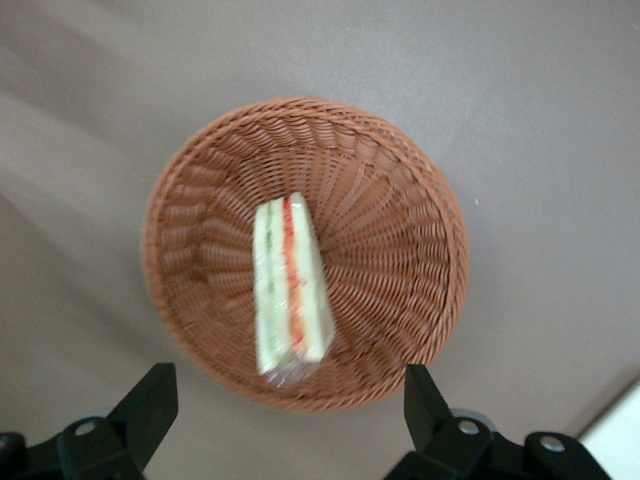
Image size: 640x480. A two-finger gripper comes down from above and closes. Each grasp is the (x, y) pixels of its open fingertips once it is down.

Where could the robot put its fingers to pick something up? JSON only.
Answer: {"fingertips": [[245, 286], [327, 268]]}

